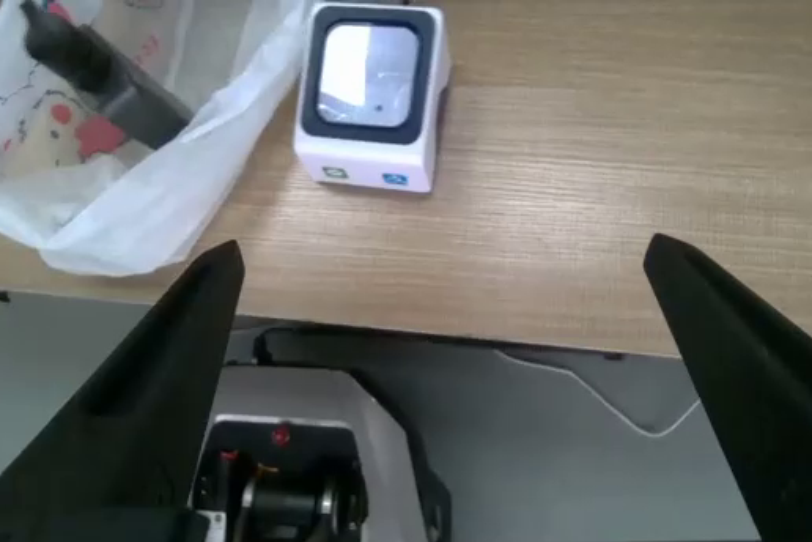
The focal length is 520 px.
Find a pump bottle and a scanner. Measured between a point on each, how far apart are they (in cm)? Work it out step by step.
Pump bottle: pixel (99, 71), depth ~ 33.3 cm
Scanner: pixel (369, 96), depth ~ 33.7 cm
Offset in the image plane ~ 17.6 cm
Depth offset = 33.7 - 33.3 = 0.4 cm
Total distance = sqrt(offset in the image plane**2 + depth offset**2) = sqrt(17.6**2 + 0.4**2) = 17.6 cm
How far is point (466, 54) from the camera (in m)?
0.40
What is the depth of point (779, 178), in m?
0.35
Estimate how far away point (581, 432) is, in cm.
103.1
